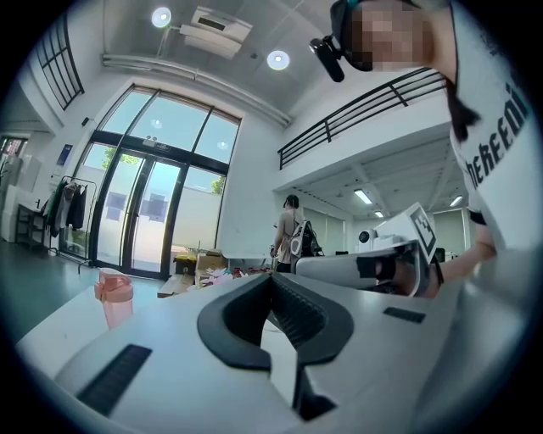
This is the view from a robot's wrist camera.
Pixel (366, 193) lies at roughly 285 centimeters from the camera.
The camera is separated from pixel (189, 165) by 248 centimeters.
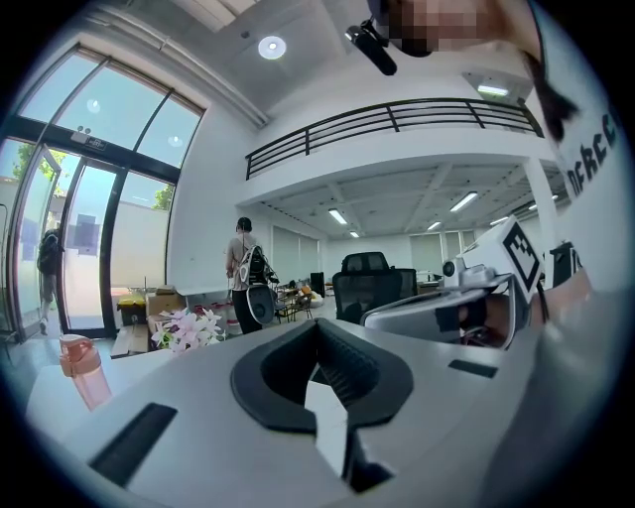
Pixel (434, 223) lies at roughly 417 centimeters from the camera.
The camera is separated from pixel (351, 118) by 215 centimeters.
